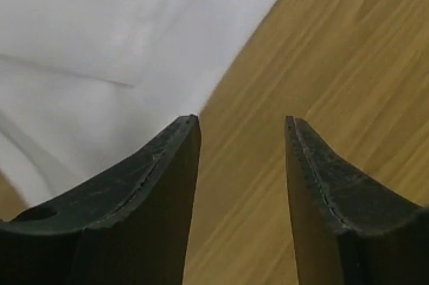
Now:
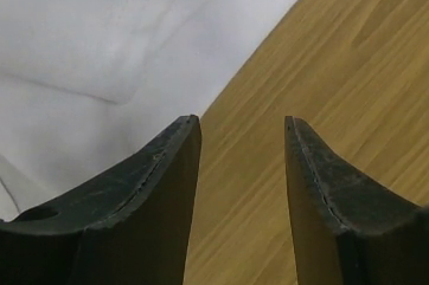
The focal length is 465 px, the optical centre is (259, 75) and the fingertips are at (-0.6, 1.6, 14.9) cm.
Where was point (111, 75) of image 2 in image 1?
[121, 60]
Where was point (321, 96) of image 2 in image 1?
[330, 70]
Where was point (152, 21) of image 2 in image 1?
[154, 9]
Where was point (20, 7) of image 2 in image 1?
[35, 5]
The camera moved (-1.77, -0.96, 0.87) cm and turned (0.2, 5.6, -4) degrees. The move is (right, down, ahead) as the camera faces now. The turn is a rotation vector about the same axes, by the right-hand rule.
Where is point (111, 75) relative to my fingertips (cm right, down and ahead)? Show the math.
In image 1: (121, 60)
Lens distortion: small
Corrected for the turn = (121, 60) rotated by (-0.2, -5.6, 4) degrees = (71, 50)
Disparity in x = 71 - 111 = -40 px
Pixels from centre = 71 - 259 = -188 px
Depth = (focal length * move right - pixels from centre * move ahead) / disparity = (465 * (-1.77) - (-188) * 0.87) / (-40) = (-823.05 - (-163.56)) / (-40) = -659.49 / (-40) = 16.5 cm
Right of the camera = (x - centre x) * depth / focal length = (111 - 259) * 16.5 / 465 = -5.3 cm
Down from the camera = (y - centre y) * depth / focal length = (75 - 75) * 16.5 / 465 = 0.0 cm
Offset = (right, down, depth) - fingertips = (-5.3, 0.0, 16.5) - (-0.6, 1.6, 14.9) = (-4.7, -1.6, 1.6) cm
Between the fingers? no
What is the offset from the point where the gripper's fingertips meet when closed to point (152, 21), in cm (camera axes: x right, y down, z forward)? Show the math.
In image 1: (154, 9)
Lens distortion: small
Corrected for the turn = (154, 9) rotated by (-0.2, -5.6, 4) degrees = (110, 0)
Disparity in x = 110 - 152 = -42 px
Pixels from centre = 110 - 259 = -149 px
Depth = (focal length * move right - pixels from centre * move ahead) / disparity = (465 * (-1.77) - (-149) * 0.87) / (-42) = (-823.05 - (-129.63)) / (-42) = -693.42 / (-42) = 16.5 cm
Right of the camera = (x - centre x) * depth / focal length = (152 - 259) * 16.5 / 465 = -3.8 cm
Down from the camera = (y - centre y) * depth / focal length = (21 - 75) * 16.5 / 465 = -1.9 cm
Offset = (right, down, depth) - fingertips = (-3.8, -1.9, 16.5) - (-0.6, 1.6, 14.9) = (-3.2, -3.5, 1.6) cm
Between the fingers? no
